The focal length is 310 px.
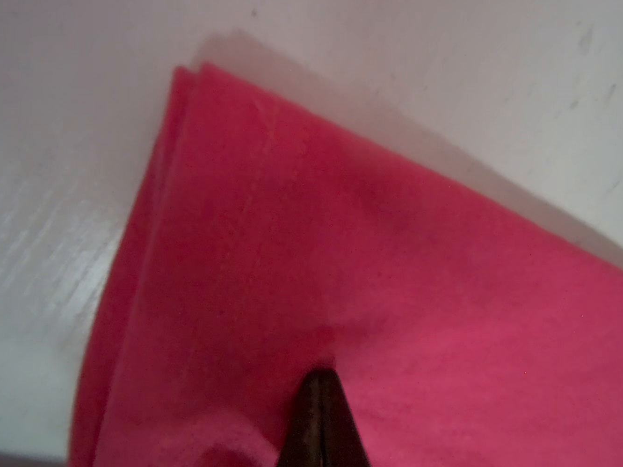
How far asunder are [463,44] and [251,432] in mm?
112

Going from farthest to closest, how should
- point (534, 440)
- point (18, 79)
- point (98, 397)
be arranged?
point (534, 440) → point (98, 397) → point (18, 79)

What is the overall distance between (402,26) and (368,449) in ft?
0.376

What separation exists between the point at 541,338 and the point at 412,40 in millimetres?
100

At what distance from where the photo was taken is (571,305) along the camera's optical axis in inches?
4.20

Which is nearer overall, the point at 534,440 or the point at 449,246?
the point at 449,246

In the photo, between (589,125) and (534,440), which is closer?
(589,125)

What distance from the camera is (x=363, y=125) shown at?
75mm

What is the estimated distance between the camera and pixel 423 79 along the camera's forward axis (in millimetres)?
74

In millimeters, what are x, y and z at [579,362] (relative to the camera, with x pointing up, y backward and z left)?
(-43, -115, -98)

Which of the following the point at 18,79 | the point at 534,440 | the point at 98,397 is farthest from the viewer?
the point at 534,440

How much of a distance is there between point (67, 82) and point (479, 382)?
0.443ft

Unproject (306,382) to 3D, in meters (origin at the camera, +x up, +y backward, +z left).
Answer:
(-0.038, -0.090, 0.001)

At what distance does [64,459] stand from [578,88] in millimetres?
170

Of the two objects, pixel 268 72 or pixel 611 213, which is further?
pixel 611 213

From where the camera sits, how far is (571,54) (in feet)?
0.259

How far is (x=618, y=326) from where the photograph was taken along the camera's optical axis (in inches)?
4.49

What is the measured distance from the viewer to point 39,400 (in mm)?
83

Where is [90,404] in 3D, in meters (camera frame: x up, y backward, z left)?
(-0.040, -0.083, 0.055)

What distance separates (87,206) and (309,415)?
67 mm

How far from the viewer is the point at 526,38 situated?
0.247ft

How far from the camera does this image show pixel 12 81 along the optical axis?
59 millimetres

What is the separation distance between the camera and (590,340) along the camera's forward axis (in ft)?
0.371
